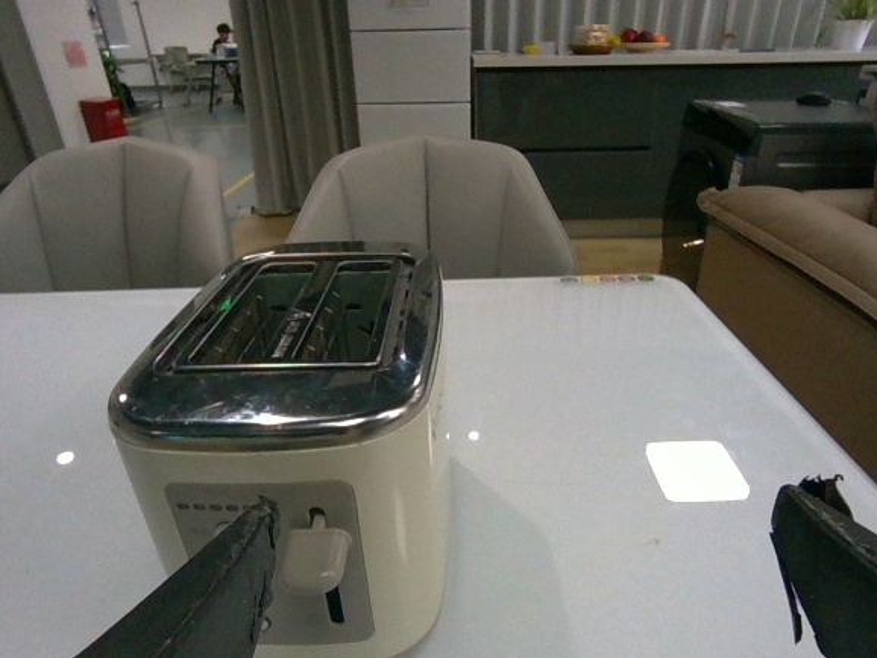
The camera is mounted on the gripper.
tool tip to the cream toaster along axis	12.2 centimetres
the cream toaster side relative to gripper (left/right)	Left
